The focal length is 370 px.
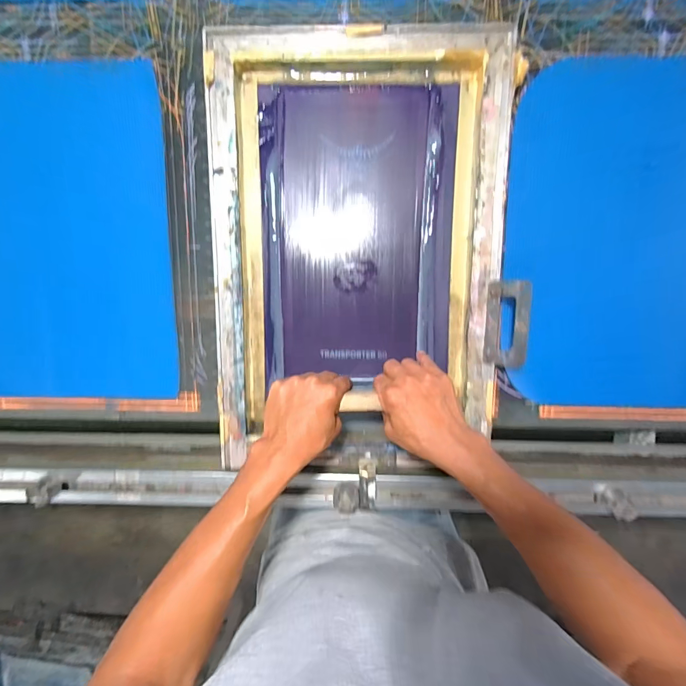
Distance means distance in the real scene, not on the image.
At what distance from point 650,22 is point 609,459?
580mm

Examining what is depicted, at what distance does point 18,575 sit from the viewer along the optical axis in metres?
1.402

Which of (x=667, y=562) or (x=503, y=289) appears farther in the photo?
(x=667, y=562)

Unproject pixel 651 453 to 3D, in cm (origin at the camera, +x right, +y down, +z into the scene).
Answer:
(45.8, 16.3, 54.8)

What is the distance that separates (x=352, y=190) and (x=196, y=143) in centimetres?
22.3

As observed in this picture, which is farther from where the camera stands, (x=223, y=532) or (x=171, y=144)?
(x=171, y=144)

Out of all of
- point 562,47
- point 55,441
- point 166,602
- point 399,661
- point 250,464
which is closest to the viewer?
point 399,661

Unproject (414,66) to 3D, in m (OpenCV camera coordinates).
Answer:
(0.092, -0.355, 0.474)

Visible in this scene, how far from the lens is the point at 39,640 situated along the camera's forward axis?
1.105m

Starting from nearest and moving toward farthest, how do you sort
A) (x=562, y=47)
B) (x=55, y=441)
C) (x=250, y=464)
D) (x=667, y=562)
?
1. (x=250, y=464)
2. (x=562, y=47)
3. (x=55, y=441)
4. (x=667, y=562)

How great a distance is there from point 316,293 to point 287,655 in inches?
15.75

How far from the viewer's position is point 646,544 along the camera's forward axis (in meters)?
1.325

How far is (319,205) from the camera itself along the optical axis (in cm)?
51.7

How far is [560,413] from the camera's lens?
544mm

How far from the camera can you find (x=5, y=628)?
1.118 meters

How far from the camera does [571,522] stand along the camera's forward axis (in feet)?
1.104

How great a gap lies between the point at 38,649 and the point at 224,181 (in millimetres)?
1469

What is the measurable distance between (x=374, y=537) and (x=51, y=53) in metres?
0.795

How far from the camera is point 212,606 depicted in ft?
1.097

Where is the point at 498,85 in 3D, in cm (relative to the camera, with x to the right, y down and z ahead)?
(19.3, -32.0, 45.9)

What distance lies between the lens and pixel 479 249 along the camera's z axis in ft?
1.623

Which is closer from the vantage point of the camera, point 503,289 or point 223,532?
point 223,532

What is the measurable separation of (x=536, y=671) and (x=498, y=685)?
1.57 inches
